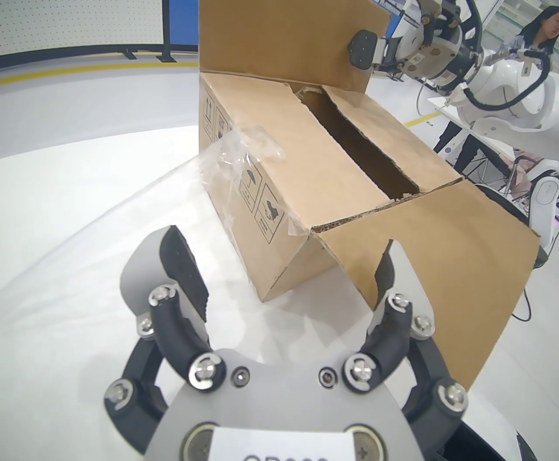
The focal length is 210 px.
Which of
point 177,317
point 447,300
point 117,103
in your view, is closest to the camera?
point 177,317

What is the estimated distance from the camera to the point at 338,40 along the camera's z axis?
277 millimetres

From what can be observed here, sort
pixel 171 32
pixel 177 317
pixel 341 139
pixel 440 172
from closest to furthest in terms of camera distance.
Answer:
pixel 177 317 < pixel 440 172 < pixel 341 139 < pixel 171 32

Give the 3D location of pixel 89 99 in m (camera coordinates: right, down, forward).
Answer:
(-1.237, -0.835, 1.221)

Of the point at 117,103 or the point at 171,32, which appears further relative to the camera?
the point at 171,32

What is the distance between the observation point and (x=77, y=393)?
0.553 feet

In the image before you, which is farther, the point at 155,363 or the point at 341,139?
the point at 341,139

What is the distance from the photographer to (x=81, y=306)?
0.206 metres

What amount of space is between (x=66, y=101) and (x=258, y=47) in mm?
1692

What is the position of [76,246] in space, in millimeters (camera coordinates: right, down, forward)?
(-248, 18, 234)

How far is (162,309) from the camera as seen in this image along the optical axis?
73mm

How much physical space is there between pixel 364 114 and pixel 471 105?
15.4 cm

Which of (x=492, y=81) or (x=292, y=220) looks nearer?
(x=292, y=220)

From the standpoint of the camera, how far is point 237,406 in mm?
54

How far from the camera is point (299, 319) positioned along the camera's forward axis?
0.270 m

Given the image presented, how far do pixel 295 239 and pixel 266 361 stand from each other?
159 millimetres

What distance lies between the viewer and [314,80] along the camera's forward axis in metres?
0.304

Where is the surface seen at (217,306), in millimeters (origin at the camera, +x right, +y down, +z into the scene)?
(-81, 92, 250)

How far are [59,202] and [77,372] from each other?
212 millimetres

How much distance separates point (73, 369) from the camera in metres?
0.177

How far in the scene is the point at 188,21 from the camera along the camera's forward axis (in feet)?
5.565

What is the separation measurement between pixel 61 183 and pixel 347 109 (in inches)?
16.36

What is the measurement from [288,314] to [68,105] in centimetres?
180.1
